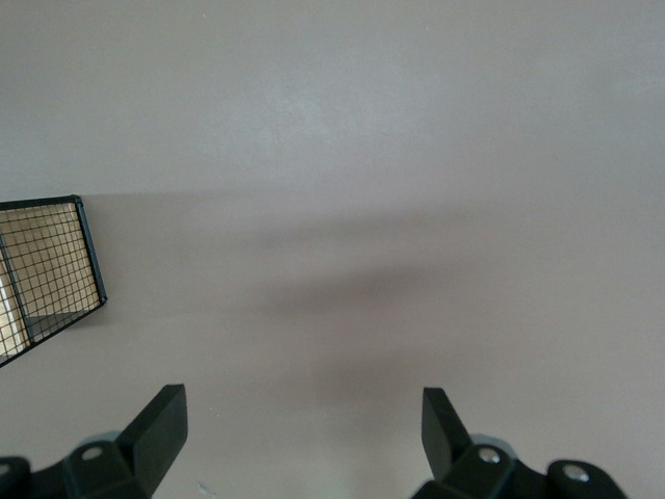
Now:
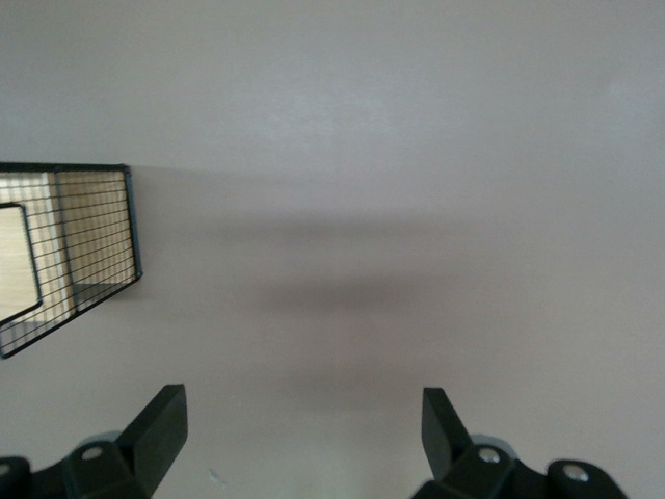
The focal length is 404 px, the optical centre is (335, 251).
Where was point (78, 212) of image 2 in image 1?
[24, 247]
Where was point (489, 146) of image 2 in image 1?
[428, 136]
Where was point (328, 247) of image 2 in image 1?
[283, 254]
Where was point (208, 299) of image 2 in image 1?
[173, 317]
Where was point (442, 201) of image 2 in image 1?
[388, 195]
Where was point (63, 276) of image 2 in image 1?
[12, 310]
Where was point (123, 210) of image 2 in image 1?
[78, 239]
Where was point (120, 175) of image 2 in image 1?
[71, 206]
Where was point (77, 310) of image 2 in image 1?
[32, 341]
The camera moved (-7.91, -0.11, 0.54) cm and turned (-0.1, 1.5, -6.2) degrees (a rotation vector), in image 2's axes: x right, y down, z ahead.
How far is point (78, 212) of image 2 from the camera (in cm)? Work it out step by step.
In image 1: (24, 247)
Lens distortion: small
With the camera's turn undone = (24, 247) rotated by (0.1, -1.5, 6.2) degrees = (9, 211)
Shift in x = 9 - 78 = -69 px
Pixels from centre = 9 - 335 = -326 px
Depth = (focal length · move right - pixels from centre · move ahead) / shift = (404 · (-7.91) - (-326) · 0.54) / (-69) = (-3195.64 - (-176.04)) / (-69) = -3019.6 / (-69) = 43.8 cm
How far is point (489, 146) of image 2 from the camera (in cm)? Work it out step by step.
In image 1: (428, 136)
Lens distortion: small
With the camera's turn undone = (428, 136) rotated by (0.1, -1.5, 6.2) degrees = (429, 146)
Shift in x = 429 - 489 = -60 px
Pixels from centre = 429 - 335 = 94 px
Depth = (focal length · move right - pixels from centre · move ahead) / shift = (404 · (-7.91) - 94 · 0.54) / (-60) = (-3195.64 - 50.76) / (-60) = -3246.4 / (-60) = 54.1 cm
